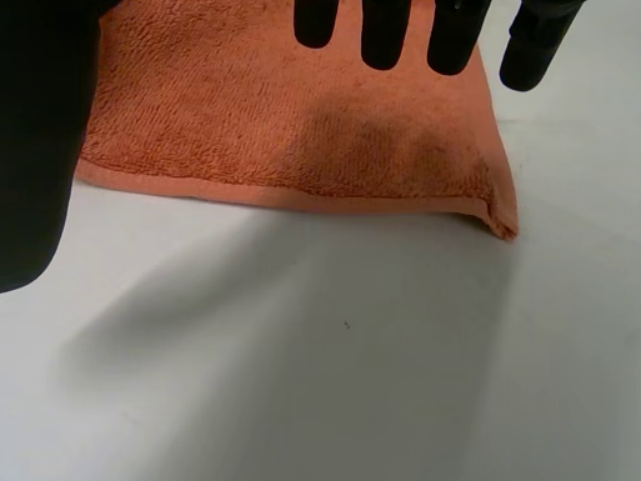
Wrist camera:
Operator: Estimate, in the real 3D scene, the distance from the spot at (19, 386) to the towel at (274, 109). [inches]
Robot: Approx. 5.6 inches.
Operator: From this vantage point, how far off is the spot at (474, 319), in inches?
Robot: Approx. 6.1 inches.
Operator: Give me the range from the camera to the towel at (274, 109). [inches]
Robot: Approx. 8.3 inches.
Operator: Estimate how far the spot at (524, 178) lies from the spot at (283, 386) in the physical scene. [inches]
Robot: Approx. 5.4 inches.
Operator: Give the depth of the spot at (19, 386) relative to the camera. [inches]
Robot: Approx. 4.8 inches.
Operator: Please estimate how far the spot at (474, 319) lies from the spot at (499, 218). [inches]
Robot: Approx. 1.7 inches.
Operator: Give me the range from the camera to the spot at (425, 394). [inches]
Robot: Approx. 5.3 inches.
